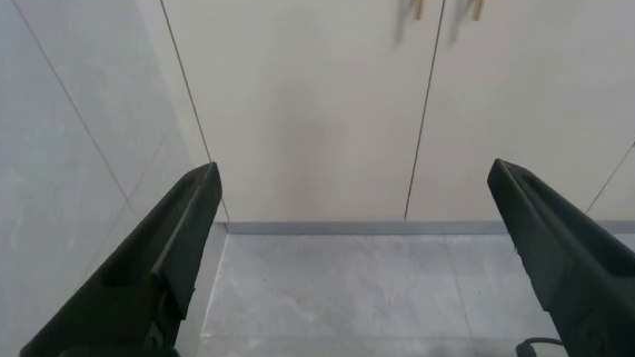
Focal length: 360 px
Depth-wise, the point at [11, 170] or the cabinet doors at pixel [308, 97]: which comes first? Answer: the point at [11, 170]
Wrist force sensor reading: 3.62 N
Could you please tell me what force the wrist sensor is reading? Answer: The wrist force sensor is reading 3.62 N.
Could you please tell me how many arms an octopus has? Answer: Eight arms
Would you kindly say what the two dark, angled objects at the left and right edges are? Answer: The gripper's fingers
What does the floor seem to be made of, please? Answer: It seems to be made of stone-look tiles.
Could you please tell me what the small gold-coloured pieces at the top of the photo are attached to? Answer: The cream cabinet doors
